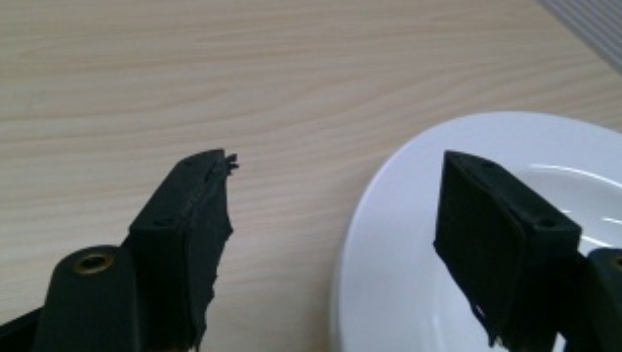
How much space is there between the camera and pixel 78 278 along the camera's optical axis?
2.54 inches

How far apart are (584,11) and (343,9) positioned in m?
0.23

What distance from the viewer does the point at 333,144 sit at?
24.1cm

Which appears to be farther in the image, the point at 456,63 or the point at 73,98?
the point at 456,63

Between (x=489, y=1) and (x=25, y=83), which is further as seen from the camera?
(x=489, y=1)

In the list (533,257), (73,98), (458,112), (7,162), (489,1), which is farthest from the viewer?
(489,1)

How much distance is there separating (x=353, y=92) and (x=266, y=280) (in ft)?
0.44

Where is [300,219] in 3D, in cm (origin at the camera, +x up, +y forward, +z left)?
(-2.0, 20.9, 0.5)

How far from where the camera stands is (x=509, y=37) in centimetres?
33.9

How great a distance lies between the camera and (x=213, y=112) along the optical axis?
240 millimetres

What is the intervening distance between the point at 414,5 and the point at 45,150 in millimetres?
279

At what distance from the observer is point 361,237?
0.518 feet

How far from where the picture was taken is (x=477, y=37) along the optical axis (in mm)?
332

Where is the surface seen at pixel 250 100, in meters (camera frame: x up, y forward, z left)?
(0.044, 0.251, 0.035)

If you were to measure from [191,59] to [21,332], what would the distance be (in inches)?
8.73

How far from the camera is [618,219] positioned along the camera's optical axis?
0.679 ft

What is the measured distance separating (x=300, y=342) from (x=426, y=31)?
0.25 metres

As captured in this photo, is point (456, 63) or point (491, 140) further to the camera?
point (456, 63)

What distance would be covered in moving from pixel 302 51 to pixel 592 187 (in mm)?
180

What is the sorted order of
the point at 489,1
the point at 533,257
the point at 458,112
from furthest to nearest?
the point at 489,1
the point at 458,112
the point at 533,257

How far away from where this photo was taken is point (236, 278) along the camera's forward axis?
186 millimetres

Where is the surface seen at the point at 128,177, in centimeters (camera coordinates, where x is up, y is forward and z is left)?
(0.0, 20.6, 8.7)

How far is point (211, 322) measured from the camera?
0.17 meters
